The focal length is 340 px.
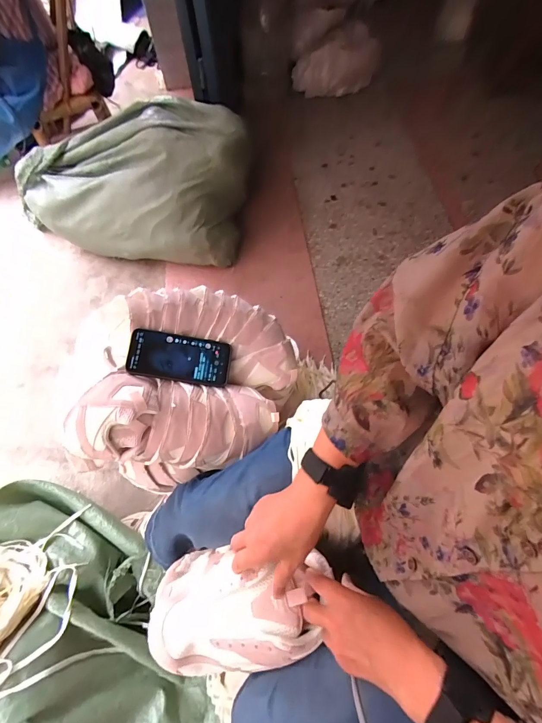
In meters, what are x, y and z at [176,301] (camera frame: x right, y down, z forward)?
(-0.169, -0.107, 0.602)

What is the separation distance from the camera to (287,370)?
2.071ft

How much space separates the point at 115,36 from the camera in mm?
2044

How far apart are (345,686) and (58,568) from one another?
563 mm

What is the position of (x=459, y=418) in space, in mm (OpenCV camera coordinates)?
(140, 42, 251)

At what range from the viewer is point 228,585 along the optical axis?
1.357 feet

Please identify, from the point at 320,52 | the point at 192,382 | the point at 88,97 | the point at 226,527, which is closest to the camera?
the point at 226,527

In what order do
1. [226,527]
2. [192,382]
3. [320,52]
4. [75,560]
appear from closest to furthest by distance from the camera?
[226,527] → [192,382] → [75,560] → [320,52]

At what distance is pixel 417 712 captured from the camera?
0.28m

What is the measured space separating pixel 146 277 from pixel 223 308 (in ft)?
2.47

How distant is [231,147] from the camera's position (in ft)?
3.38

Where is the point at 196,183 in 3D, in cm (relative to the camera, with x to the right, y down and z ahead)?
(-22.0, -52.3, 99.3)

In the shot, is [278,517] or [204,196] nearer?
[278,517]

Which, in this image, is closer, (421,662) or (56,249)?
(421,662)

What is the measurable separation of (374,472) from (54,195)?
3.997 ft

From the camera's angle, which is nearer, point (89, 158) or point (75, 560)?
point (75, 560)

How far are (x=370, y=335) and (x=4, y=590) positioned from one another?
0.78 meters

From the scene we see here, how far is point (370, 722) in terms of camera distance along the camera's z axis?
0.35 meters

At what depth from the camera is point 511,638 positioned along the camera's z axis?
0.26 m

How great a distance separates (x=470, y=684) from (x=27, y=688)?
656mm

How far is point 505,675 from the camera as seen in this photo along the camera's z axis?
26.2 centimetres

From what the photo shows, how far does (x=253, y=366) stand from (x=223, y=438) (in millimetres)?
143

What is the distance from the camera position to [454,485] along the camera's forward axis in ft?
0.89
